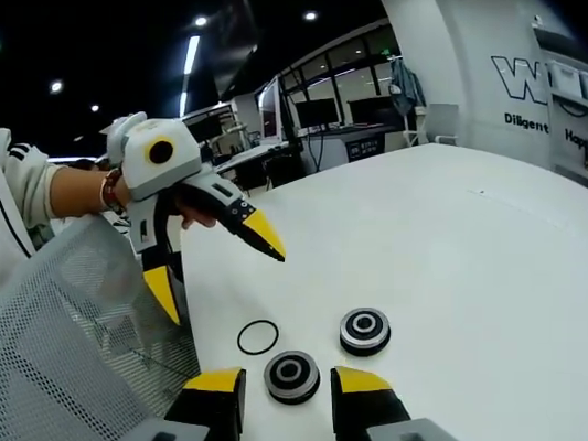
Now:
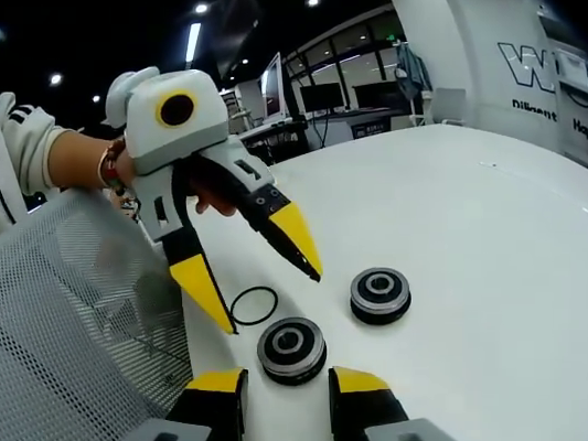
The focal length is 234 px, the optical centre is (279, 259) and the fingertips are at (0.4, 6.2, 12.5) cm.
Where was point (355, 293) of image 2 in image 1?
[344, 331]
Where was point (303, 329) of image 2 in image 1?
[301, 360]
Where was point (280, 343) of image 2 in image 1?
[283, 372]
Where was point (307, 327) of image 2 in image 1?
[304, 359]
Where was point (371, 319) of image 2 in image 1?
[357, 352]
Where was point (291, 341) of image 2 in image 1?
[292, 370]
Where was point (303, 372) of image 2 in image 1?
[302, 395]
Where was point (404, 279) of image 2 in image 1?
[385, 318]
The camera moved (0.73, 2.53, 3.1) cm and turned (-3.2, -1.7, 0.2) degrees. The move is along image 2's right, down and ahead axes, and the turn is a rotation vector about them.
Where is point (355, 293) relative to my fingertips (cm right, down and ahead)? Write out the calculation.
In image 1: (344, 331)
Lens distortion: too large to triangulate
Depth ≈ 15.1 cm
Right of the camera ≈ 5.2 cm
Down from the camera ≈ 2.3 cm
From the fingertips = (right, down, depth) - fingertips = (5.2, 2.3, 15.1) - (0.4, 6.2, 12.5) = (4.8, -3.9, 2.6) cm
Would closing now pinch that exact spot? no
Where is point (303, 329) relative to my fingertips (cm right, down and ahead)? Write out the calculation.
In image 1: (301, 360)
Lens distortion: too large to triangulate
Depth ≈ 14.0 cm
Right of the camera = (x - centre x) × depth / focal length = (303 - 279) × 14.0 / 234 = 1.4 cm
Down from the camera = (y - centre y) × depth / focal length = (329 - 259) × 14.0 / 234 = 4.2 cm
From the fingertips = (right, down, depth) - fingertips = (1.4, 4.2, 14.0) - (0.4, 6.2, 12.5) = (1.0, -2.0, 1.5) cm
Would closing now pinch that exact spot? no
